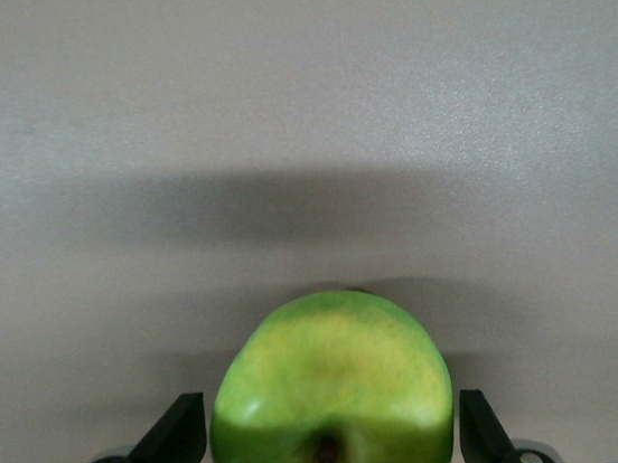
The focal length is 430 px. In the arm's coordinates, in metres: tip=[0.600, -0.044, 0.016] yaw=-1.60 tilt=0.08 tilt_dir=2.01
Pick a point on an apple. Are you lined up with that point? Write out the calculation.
Apple: at (331, 418)
Where the gripper would land: (332, 399)
Offset right in the image ≈ 0.005 m
Offset up in the image ≈ 0.018 m (as if seen from straight overhead; perspective puts the point's pixel below the landing spot)
Image right, in the arm's axes = (cos(yaw), sin(yaw)) = (cos(-1.60), sin(-1.60)) = (-0.029, -1.000)
Image up, in the arm's axes = (-sin(yaw), cos(yaw)) = (1.000, -0.029)
Move = offset right × image right + offset up × image up = 0.005 × (-0.029, -1.000) + 0.018 × (1.000, -0.029) = (0.018, -0.006) m
Goal = tip + move = (0.600, -0.044) + (0.018, -0.006) = (0.618, -0.050) m
Distance to move = √(0.018² + (-0.006)²) = 0.019 m
Lined up (within 0.02 m)? 0.019 < 0.02, so yes
